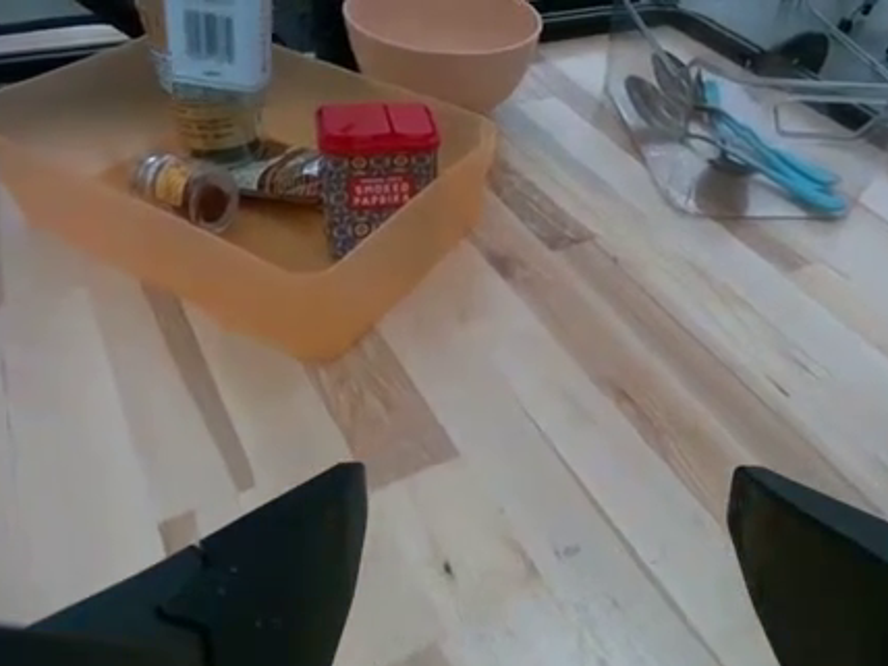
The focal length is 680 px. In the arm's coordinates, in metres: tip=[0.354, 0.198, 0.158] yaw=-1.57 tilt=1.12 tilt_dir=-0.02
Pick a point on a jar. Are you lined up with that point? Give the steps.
Jar: pixel (212, 73)
Spot straight below the gripper: below the picture
Offset right in the picture ≈ -0.162 m
Offset up in the picture ≈ 0.318 m
Picture right, in the arm's axes = (cos(yaw), sin(yaw)) = (cos(-1.57), sin(-1.57)) = (0.001, -1.000)
Picture up, in the arm's axes = (-sin(yaw), cos(yaw)) = (1.000, 0.001)
Move = offset right × picture right + offset up × picture up = -0.162 × (0.001, -1.000) + 0.318 × (1.000, 0.001) = (0.318, 0.162) m
Target = tip + move = (0.354, 0.198) + (0.318, 0.162) = (0.672, 0.360) m
Distance to move = √(0.318² + 0.162²) = 0.357 m
Lined up (within 0.02 m)? 0.357 ≥ 0.02, so no
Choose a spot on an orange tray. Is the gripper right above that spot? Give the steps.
Orange tray: pixel (345, 281)
Spot straight below the gripper: below the picture
Offset right in the picture ≈ -0.074 m
Offset up in the picture ≈ 0.196 m
Picture right, in the arm's axes = (cos(yaw), sin(yaw)) = (cos(-1.57), sin(-1.57)) = (0.001, -1.000)
Picture up, in the arm's axes = (-sin(yaw), cos(yaw)) = (1.000, 0.001)
Move = offset right × picture right + offset up × picture up = -0.074 × (0.001, -1.000) + 0.196 × (1.000, 0.001) = (0.196, 0.074) m
Target = tip + move = (0.354, 0.198) + (0.196, 0.074) = (0.550, 0.272) m
Distance to move = √(0.196² + 0.074²) = 0.210 m
Lined up (within 0.02 m)? 0.210 ≥ 0.02, so no
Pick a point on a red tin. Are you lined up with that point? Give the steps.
Red tin: pixel (378, 179)
Spot straight below the gripper: below the picture
Offset right in the picture ≈ -0.067 m
Offset up in the picture ≈ 0.277 m
Picture right, in the arm's axes = (cos(yaw), sin(yaw)) = (cos(-1.57), sin(-1.57)) = (0.001, -1.000)
Picture up, in the arm's axes = (-sin(yaw), cos(yaw)) = (1.000, 0.001)
Move = offset right × picture right + offset up × picture up = -0.067 × (0.001, -1.000) + 0.277 × (1.000, 0.001) = (0.277, 0.067) m
Target = tip + move = (0.354, 0.198) + (0.277, 0.067) = (0.631, 0.265) m
Distance to move = √(0.277² + 0.067²) = 0.285 m
Lined up (within 0.02 m)? 0.285 ≥ 0.02, so no
